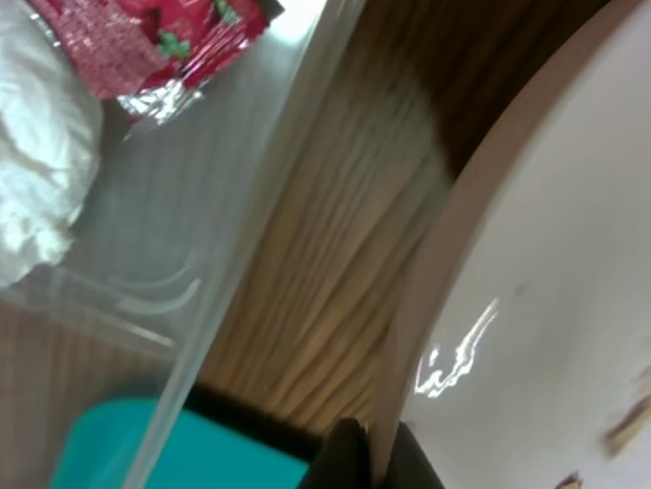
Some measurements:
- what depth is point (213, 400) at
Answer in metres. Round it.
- 0.28 m.
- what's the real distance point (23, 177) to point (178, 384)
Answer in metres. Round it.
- 0.13 m.
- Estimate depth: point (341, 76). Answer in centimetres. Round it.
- 19 cm.
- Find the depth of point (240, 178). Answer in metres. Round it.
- 0.22 m.
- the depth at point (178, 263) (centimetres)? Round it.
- 24 cm.
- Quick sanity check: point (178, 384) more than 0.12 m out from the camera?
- Yes.
